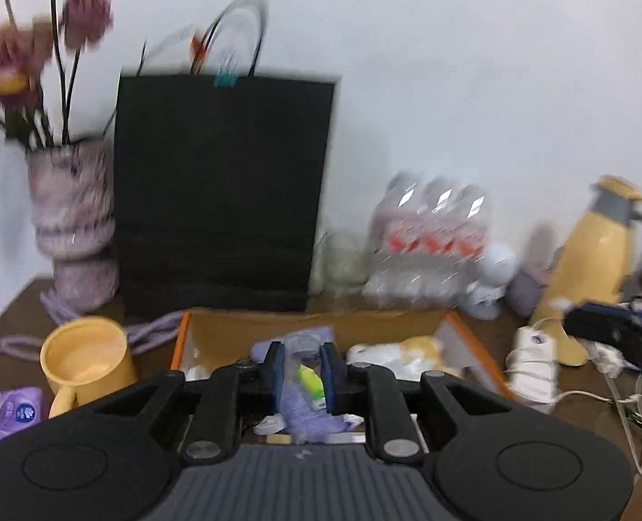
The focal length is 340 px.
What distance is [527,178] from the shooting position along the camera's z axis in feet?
1.756

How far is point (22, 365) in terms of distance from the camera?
286 millimetres

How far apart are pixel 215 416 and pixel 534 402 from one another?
1.435ft

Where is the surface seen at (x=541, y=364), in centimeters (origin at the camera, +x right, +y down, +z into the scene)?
(32.0, 14.6, 39.8)

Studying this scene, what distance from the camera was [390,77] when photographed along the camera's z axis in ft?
1.418

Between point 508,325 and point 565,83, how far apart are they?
479 millimetres

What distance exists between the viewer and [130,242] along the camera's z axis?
1.237 ft

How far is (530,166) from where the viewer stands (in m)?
0.524

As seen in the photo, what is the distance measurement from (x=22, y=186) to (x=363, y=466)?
65.8 cm

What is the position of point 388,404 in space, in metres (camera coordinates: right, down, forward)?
(0.017, 0.036, 0.078)

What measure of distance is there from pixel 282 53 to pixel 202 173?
0.677 feet

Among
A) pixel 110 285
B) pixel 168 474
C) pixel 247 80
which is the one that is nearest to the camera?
pixel 168 474

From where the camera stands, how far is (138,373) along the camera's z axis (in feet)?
1.109

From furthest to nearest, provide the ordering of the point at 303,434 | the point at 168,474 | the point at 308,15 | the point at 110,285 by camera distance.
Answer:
the point at 110,285 > the point at 308,15 > the point at 303,434 > the point at 168,474

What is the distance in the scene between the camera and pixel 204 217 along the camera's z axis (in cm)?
38.1

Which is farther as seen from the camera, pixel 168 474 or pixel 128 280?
pixel 128 280

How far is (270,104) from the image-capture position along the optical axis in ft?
1.108

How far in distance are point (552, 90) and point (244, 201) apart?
0.573m

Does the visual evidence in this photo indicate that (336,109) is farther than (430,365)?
Yes

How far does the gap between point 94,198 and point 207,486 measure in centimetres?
43.3

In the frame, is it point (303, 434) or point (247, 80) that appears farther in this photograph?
point (247, 80)

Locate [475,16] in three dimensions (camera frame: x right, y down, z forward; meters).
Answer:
(0.249, -0.383, 0.389)

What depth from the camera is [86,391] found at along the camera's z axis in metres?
0.230
